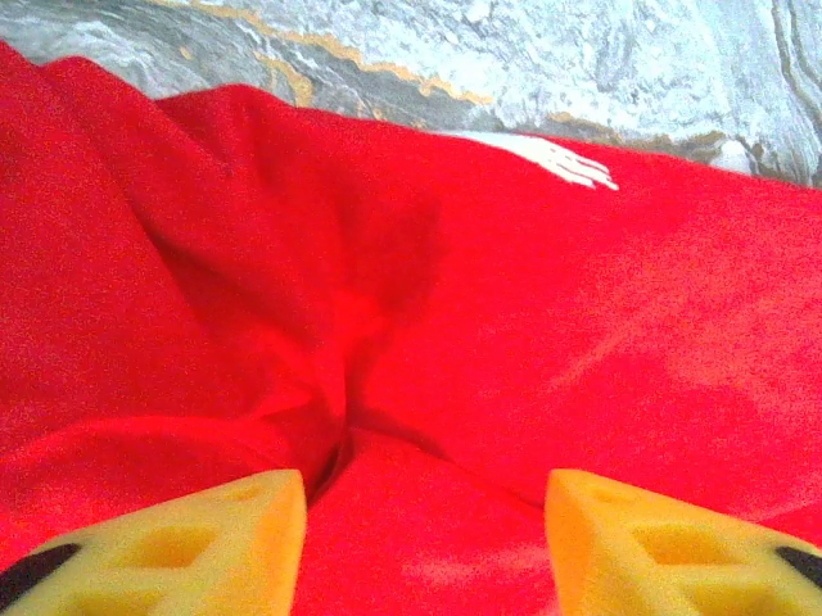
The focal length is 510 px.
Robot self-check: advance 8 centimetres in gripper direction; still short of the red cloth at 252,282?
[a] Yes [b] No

[b]

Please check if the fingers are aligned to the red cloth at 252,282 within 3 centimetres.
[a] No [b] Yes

[a]

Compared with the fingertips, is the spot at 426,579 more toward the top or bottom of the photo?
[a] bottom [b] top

[a]

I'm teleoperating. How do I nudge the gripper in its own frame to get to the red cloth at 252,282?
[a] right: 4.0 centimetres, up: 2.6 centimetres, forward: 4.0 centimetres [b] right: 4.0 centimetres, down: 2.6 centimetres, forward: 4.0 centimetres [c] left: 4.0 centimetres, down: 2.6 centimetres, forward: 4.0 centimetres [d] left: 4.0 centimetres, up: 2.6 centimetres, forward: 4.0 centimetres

[d]

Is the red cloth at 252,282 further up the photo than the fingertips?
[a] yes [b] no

[a]

